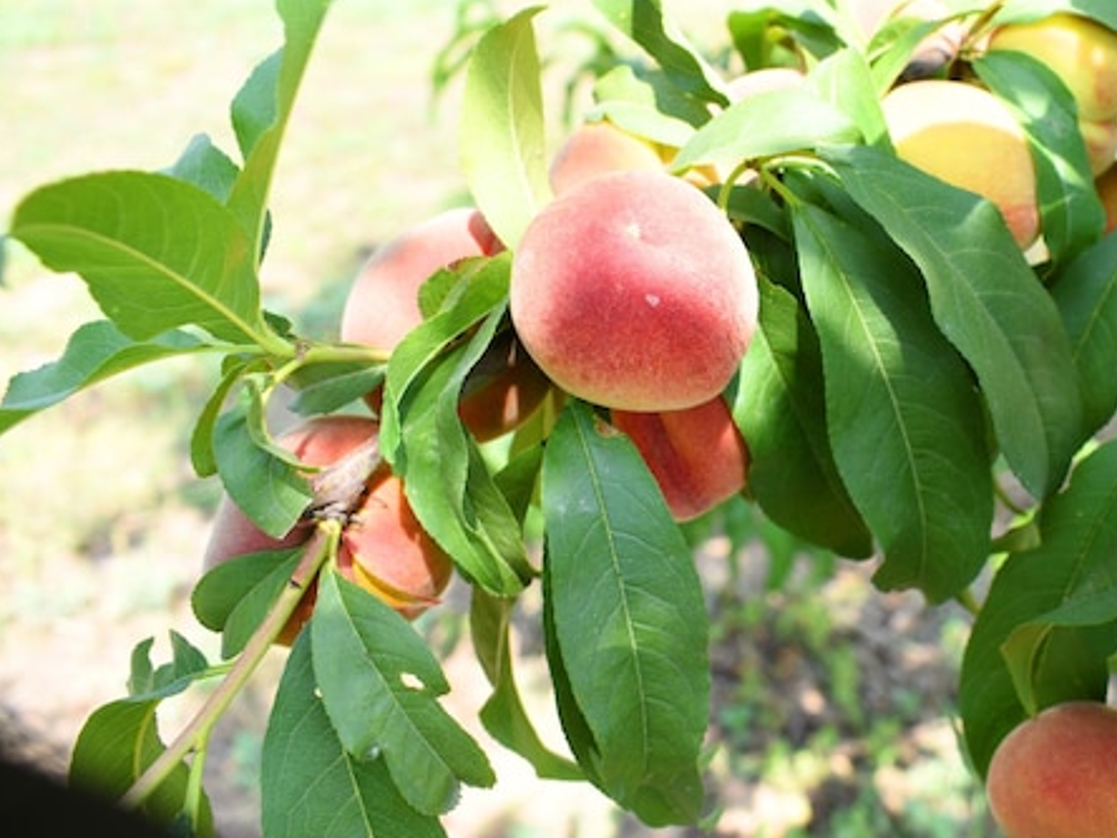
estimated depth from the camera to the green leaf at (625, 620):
22.4 inches.
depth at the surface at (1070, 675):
26.0 inches.
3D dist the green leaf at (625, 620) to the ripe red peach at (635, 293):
3.5 inches.
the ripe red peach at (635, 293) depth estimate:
22.8 inches.
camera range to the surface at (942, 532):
24.6 inches.
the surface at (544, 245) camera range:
23.0 inches.
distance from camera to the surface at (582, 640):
22.3 inches.
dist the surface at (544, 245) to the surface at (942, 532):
5.8 inches.
